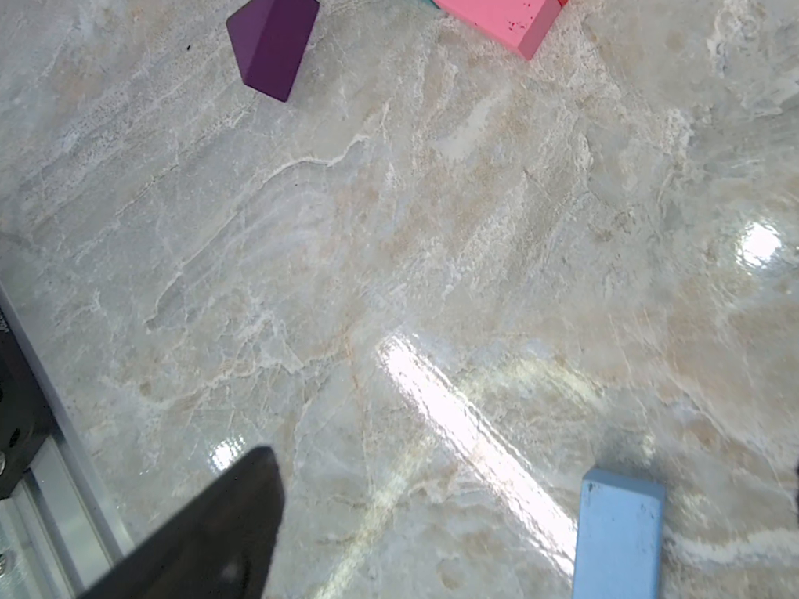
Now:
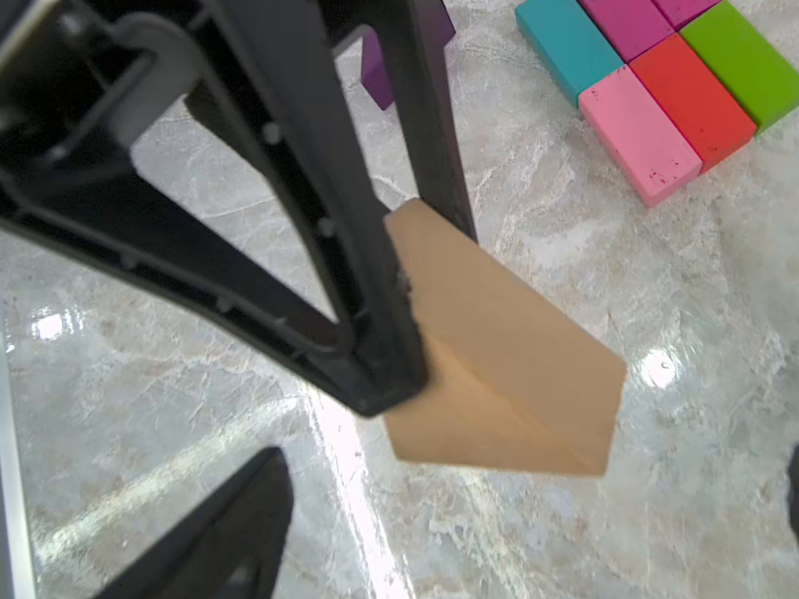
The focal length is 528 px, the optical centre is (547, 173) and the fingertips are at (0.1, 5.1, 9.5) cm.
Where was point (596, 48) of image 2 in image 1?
out of view
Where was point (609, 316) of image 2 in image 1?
[525, 173]
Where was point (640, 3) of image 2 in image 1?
out of view
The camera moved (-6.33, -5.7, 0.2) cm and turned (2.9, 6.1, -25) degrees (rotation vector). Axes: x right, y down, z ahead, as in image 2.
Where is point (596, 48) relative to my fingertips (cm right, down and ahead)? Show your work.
In image 1: out of view, so can't triangulate
Estimated depth ≈ 26.5 cm
Right of the camera ≈ 2.5 cm
Down from the camera ≈ -5.9 cm
Offset = (right, down, depth) - fingertips = (2.5, -5.9, 26.5) - (0.1, 5.1, 9.5) = (2.4, -11.0, 17.0) cm
Between the fingers? no
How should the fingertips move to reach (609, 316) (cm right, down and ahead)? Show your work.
In image 1: (525, 173)
Lens distortion: small
Corrected for the turn = (525, 173) rotated by (-2.9, -6.1, 25) degrees = (466, 177)
Parallax in x = 466 - 609 = -143 px
Pixels from centre = 466 - 547 = -81 px
Depth = (focal length × move right - pixels from centre × move ahead) / parallax = (528 × (-6.33) - (-81) × 0.2) / (-143) = (-3342.24 - (-16.2)) / (-143) = -3326.04 / (-143) = 23.3 cm
Right of the camera ≈ 2.7 cm
Down from the camera ≈ 5.9 cm
Offset = (right, down, depth) - fingertips = (2.7, 5.9, 23.3) - (0.1, 5.1, 9.5) = (2.6, 0.8, 13.8) cm
Between the fingers? no
